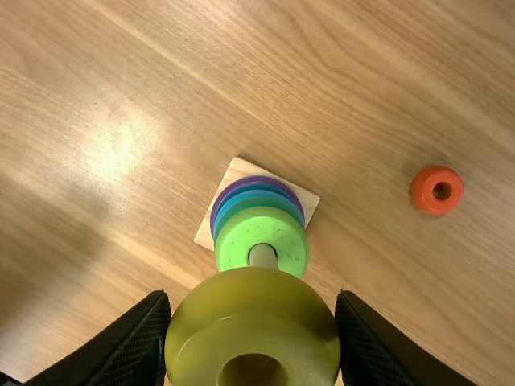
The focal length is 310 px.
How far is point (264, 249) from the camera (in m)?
0.166
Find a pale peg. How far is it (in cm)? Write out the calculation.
Position in the image: (263, 256)
Opposite edges: (248, 256), (276, 256)
Apparent size = 276 - 248 = 28 px
True size: about 1.5 cm
Depth = focal length * true size / apparent size = 310 * 1.5 / 28 = 16.6 cm
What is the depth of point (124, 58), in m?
0.267
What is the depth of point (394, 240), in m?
0.299
